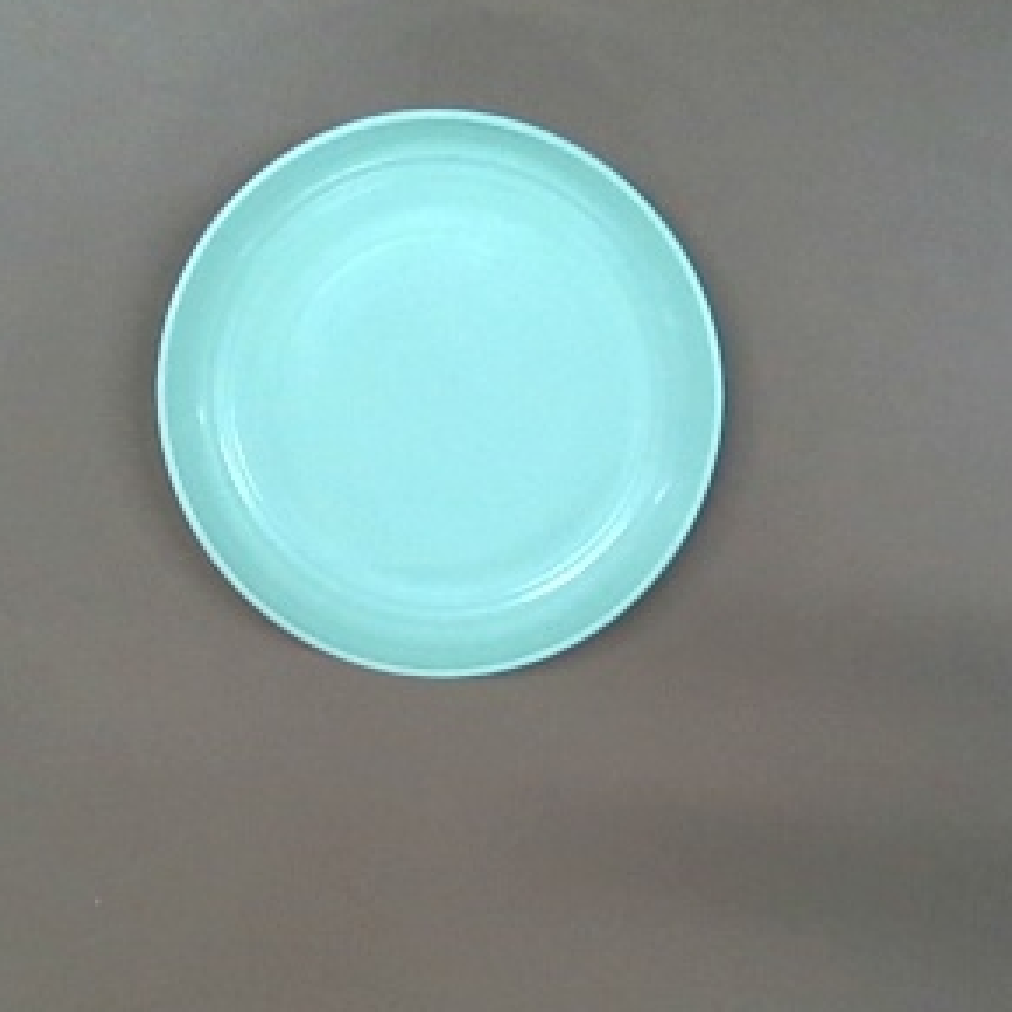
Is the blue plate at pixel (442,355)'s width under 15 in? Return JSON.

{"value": true}

